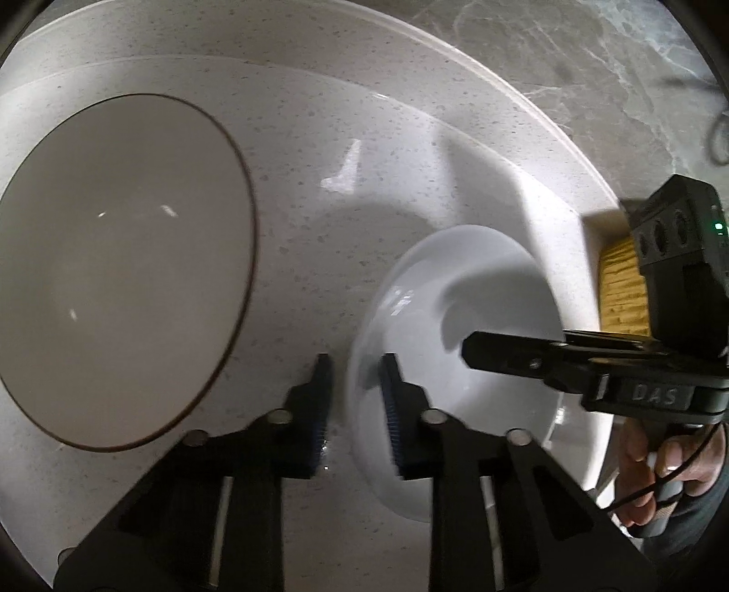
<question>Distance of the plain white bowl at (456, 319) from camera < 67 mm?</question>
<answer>no</answer>
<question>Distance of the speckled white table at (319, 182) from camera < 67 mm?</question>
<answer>no</answer>
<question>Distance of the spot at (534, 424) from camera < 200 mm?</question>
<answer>yes</answer>
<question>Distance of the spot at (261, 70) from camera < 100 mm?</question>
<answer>no</answer>
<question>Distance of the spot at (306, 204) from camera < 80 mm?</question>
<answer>no</answer>
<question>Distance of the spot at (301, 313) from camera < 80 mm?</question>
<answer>no</answer>
